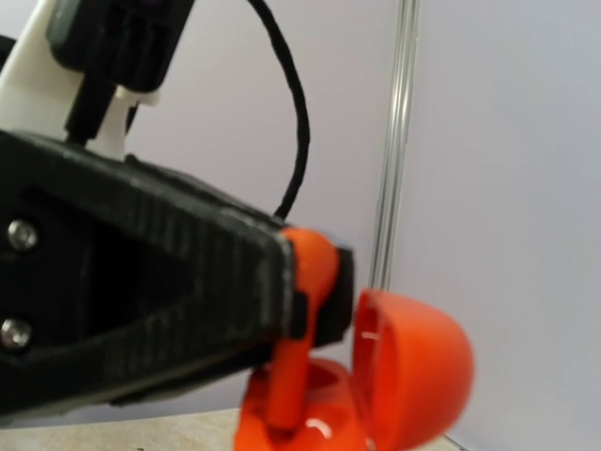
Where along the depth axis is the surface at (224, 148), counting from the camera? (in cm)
Somewhere near 78.8 centimeters.

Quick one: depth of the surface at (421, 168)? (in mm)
About 906 millimeters from the camera.

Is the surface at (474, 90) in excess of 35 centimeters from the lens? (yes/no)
Yes

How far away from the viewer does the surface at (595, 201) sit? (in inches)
Its depth is about 23.4 inches.

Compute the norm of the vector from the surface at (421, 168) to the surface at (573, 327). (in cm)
They're about 41.5 centimeters apart.

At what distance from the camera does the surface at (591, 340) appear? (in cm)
Looks like 58.8 centimeters.

